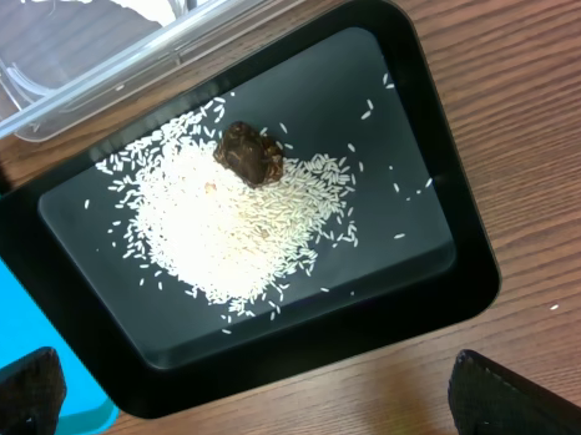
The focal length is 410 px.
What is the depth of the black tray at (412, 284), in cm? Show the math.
True size ~ 27.2 cm
Edges: (30, 292), (453, 145)
Size in the image = sqrt((453 - 30)**2 + (292 - 145)**2) = 448 px
Distance from the camera = focal length * true size / size in the image = 410 * 27.2 / 448 = 24.9 cm
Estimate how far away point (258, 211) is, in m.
0.266
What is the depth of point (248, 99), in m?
0.241
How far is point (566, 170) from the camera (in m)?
0.239
